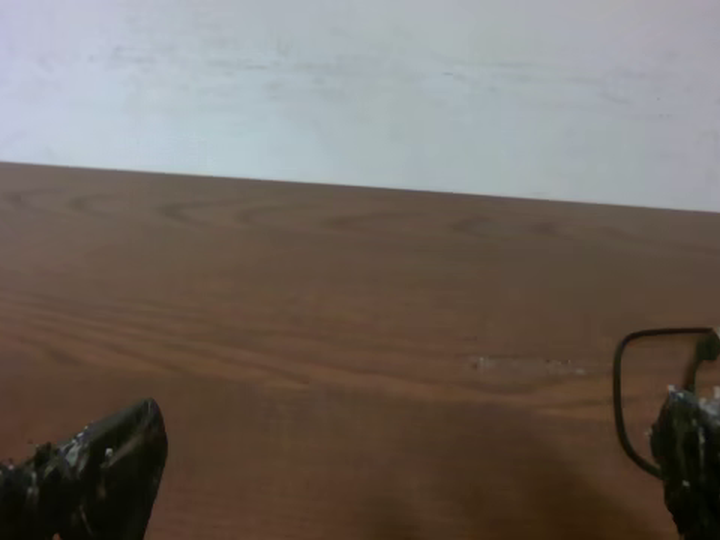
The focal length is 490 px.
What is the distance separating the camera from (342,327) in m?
0.387

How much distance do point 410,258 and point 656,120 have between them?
325 millimetres

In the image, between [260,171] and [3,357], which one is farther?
[260,171]

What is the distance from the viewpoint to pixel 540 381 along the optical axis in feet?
1.086

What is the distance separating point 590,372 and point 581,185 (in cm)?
31.0

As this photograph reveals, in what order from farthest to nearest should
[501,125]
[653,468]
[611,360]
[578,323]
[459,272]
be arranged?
[501,125], [459,272], [578,323], [611,360], [653,468]

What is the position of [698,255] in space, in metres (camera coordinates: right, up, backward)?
(0.350, 0.015, -0.473)

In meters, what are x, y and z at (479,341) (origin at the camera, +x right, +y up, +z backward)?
(0.093, -0.055, -0.370)

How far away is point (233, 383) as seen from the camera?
0.339 m

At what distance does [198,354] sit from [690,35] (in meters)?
0.558

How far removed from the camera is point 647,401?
31.3 centimetres

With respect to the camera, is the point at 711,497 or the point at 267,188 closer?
the point at 711,497

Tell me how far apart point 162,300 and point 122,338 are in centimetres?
5.0

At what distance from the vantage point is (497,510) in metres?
0.253

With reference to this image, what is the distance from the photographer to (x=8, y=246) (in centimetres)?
50.5

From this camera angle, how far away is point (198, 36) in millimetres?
576

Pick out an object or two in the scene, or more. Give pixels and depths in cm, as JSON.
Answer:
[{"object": "pale wall", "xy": [405, 75], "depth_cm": 54.8}]

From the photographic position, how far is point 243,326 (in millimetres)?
391
